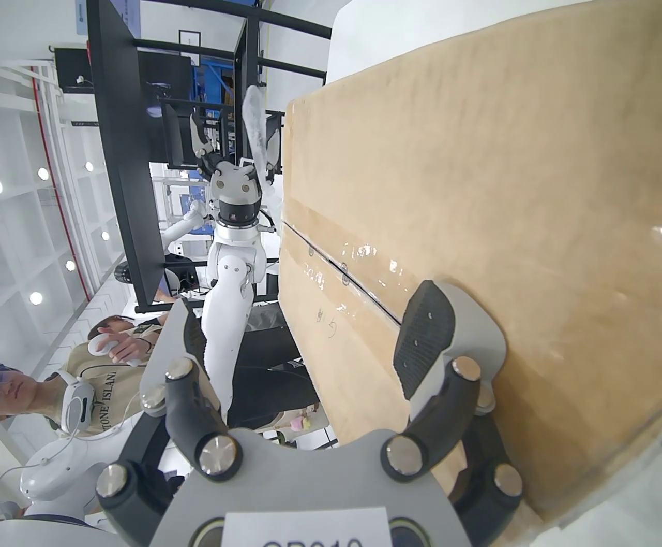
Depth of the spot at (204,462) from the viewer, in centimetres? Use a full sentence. The spot at (204,462) appears at a camera distance of 6.1 cm.
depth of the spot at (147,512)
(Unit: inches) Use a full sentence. The spot at (147,512) is at a depth of 2.4 in.
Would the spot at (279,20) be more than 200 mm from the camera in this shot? Yep.
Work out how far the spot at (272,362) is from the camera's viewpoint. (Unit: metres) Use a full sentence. In this image, the depth of the spot at (272,362) is roughly 0.922 m.
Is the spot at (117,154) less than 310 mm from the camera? Nope.
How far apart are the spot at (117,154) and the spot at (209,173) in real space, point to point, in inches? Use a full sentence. Taking depth into account, the spot at (117,154) and the spot at (209,173) are 16.0 in apart.
